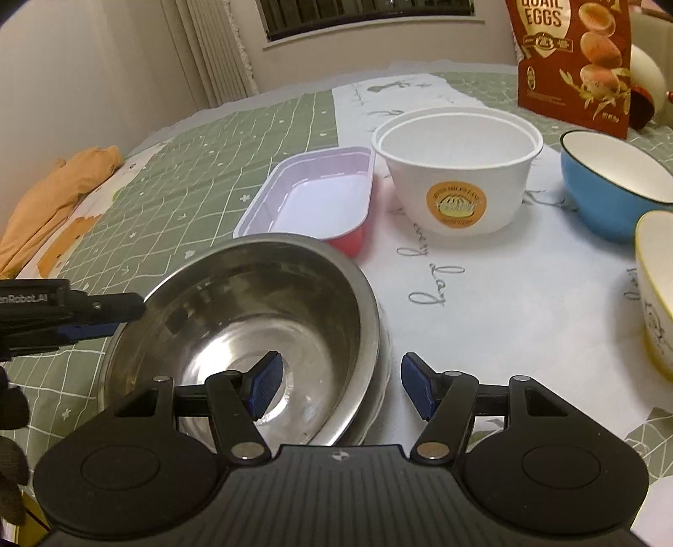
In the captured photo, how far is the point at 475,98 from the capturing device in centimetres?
53.8

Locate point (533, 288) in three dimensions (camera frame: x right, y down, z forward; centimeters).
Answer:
(13.9, 0.3, 19.7)

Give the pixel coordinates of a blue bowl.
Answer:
[609,189]

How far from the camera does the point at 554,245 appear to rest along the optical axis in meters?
0.220

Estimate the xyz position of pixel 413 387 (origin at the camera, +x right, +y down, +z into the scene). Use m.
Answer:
(0.027, 0.038, 0.111)

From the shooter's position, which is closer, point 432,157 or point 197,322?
point 197,322

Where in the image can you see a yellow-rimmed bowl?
[656,286]

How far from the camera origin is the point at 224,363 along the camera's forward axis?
0.176 meters

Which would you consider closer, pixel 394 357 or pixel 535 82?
pixel 394 357

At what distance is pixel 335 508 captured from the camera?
0.041m

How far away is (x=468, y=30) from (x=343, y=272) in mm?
2261

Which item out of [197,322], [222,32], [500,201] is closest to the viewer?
[197,322]

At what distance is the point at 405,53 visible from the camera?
162.0cm

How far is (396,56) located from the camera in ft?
5.394

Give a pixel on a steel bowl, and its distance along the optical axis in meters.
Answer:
[252,303], 0.187 meters

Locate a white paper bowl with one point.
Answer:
(458, 168)

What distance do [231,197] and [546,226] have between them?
368 mm

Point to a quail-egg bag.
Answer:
(576,55)

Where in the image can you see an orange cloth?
(55, 197)

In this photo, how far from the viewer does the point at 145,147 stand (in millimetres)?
960

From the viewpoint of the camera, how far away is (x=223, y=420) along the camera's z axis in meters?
0.066

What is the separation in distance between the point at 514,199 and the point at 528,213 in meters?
0.055

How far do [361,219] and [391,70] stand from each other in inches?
38.41
